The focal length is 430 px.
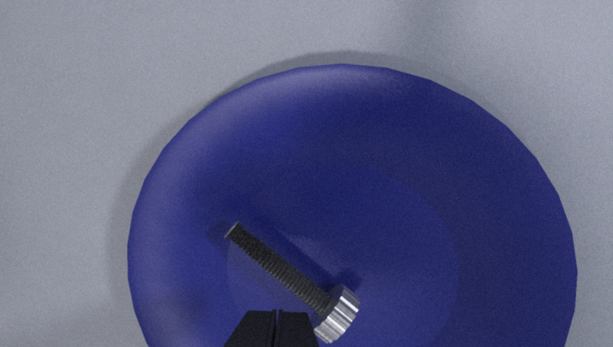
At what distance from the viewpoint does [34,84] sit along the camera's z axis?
0.157 m

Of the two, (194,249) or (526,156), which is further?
(194,249)

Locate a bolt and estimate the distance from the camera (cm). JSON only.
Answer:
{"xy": [326, 306], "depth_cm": 14.5}

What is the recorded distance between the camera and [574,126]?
0.137m

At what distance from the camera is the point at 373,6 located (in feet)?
0.445

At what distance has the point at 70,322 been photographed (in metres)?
0.181

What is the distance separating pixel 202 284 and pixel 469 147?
0.344ft

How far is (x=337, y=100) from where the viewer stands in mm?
131

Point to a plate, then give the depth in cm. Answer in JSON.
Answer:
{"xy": [353, 216], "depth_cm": 14.9}

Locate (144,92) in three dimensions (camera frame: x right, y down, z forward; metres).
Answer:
(-0.058, -0.029, 0.152)

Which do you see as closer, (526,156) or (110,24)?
(526,156)

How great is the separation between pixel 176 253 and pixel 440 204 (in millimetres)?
94

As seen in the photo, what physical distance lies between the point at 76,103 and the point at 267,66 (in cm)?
7.3

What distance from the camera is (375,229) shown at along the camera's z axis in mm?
149

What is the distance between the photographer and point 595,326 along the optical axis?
152mm

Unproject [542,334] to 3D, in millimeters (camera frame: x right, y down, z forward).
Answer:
(77, 53, 140)

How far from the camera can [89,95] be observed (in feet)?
0.509

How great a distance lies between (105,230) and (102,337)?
0.162ft
